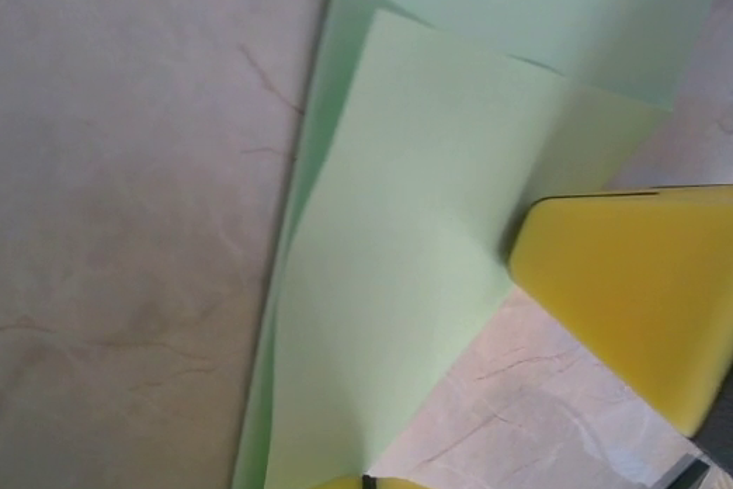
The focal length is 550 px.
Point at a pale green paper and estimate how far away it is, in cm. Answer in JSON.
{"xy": [452, 128], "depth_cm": 7.8}
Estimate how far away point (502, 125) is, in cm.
8.5
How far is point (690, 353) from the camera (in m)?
0.076
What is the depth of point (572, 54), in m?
0.090
